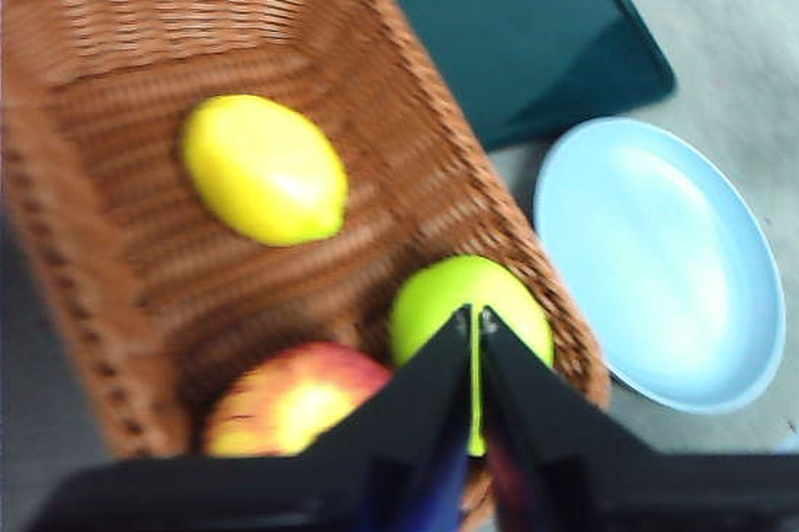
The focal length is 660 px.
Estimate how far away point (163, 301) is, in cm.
28.7
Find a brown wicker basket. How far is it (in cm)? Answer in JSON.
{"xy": [87, 35], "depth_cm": 30.6}
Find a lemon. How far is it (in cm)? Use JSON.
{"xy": [265, 169], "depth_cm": 28.1}
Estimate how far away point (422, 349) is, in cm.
11.0
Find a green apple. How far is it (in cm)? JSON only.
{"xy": [501, 288], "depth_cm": 28.9}
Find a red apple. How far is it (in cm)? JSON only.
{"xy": [284, 403], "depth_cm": 23.1}
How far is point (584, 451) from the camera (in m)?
0.078
